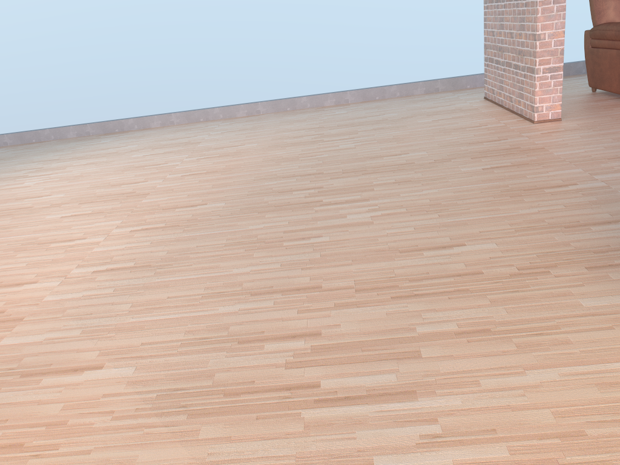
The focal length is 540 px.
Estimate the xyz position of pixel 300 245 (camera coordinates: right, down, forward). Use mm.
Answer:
(-43, 60, 2476)

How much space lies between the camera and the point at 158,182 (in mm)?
3921

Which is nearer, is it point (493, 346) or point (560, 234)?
point (493, 346)

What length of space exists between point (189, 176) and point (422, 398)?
9.69ft

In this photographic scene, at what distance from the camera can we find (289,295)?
2.04m

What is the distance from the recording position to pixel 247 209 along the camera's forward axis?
3075 millimetres

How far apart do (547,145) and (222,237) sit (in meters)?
2.24

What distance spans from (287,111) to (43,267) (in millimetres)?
4180

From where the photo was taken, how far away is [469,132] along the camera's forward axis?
4.15 metres

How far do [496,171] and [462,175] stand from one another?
0.20 m

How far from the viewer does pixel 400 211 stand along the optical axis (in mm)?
2730

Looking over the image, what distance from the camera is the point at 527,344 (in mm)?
1566

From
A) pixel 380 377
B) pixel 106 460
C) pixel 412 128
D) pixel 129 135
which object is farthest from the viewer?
pixel 129 135

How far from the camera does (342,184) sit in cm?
329

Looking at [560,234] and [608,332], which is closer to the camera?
[608,332]

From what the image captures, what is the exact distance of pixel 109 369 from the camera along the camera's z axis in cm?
172

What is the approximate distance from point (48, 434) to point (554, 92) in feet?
13.1

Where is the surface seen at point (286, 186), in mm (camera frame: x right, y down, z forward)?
(-148, -289, 3399)

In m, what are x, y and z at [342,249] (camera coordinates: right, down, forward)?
(0.14, 0.07, 2.38)

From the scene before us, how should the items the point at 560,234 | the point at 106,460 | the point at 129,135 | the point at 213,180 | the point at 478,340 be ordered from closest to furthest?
the point at 106,460, the point at 478,340, the point at 560,234, the point at 213,180, the point at 129,135

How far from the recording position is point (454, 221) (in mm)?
2505

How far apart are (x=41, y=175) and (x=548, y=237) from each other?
4.18 metres

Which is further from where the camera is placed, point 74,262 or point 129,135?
point 129,135
